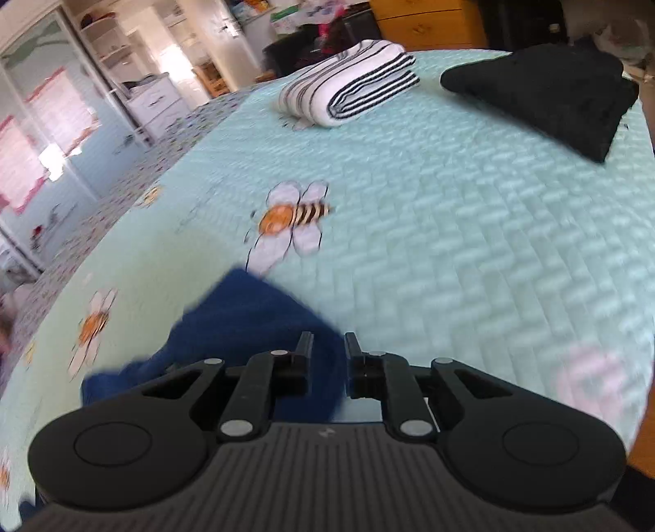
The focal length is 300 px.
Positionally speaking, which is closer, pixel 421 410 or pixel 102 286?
pixel 421 410

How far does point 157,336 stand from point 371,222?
257 mm

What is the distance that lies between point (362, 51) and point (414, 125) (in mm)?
246

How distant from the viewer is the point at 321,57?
4.486ft

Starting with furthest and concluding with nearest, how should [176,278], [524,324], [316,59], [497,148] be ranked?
1. [316,59]
2. [176,278]
3. [497,148]
4. [524,324]

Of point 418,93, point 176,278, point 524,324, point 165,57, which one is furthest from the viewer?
point 165,57

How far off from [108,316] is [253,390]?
44.8 centimetres

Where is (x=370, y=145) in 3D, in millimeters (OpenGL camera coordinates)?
(52, 153, -361)

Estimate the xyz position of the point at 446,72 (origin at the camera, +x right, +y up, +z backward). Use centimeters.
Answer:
(16.9, 27.8, -34.8)

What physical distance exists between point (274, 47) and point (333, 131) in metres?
1.42

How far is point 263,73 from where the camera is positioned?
2.11 metres

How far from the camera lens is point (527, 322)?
0.509 ft

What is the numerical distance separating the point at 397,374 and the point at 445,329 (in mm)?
113

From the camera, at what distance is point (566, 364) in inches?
5.02

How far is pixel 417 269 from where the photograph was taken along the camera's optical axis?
0.711 feet

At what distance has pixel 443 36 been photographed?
0.89 m

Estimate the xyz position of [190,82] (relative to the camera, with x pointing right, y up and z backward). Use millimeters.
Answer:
(-1512, 2031, -2666)

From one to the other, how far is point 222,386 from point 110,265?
1.954 feet

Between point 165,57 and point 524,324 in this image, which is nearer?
point 524,324

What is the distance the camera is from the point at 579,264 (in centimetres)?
15.8

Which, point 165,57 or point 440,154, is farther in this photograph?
point 165,57

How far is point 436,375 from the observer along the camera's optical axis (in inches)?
3.19

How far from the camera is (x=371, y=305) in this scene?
214 millimetres
